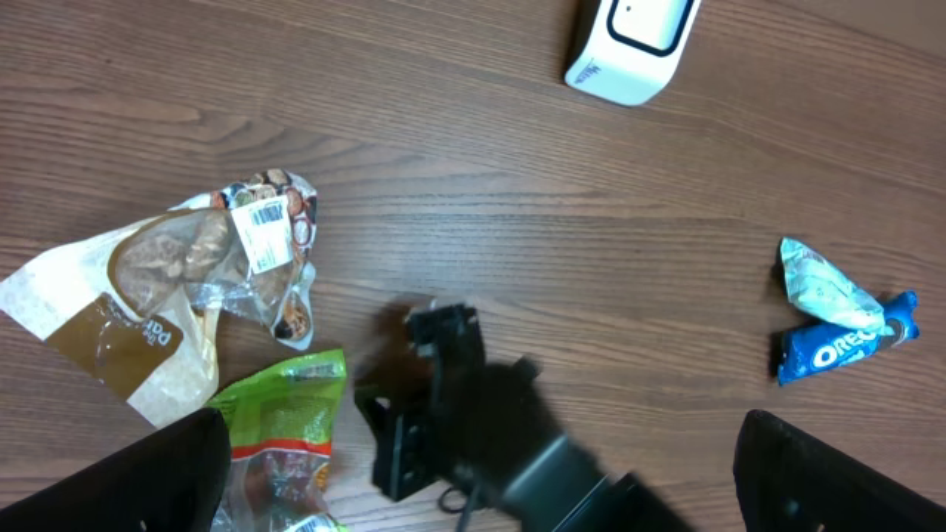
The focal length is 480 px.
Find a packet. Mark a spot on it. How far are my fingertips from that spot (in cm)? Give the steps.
Where the fingertips would meet: at (470, 438), depth ~ 9.5 cm
Packet: at (192, 271), depth ~ 33.8 cm
Ahead = object depth - fingertip depth = 33.8 - 9.5 = 24.3 cm
Right of the fingertips ~ -19.9 cm
Down from the fingertips ~ -3.2 cm
Straight-line distance = sqrt(ahead**2 + right**2 + down**2) = sqrt(24.3**2 + (-19.9)**2 + (-3.2)**2) = 31.6 cm
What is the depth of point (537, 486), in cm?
21.6
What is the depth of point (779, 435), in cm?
7.9
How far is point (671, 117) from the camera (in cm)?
50.5
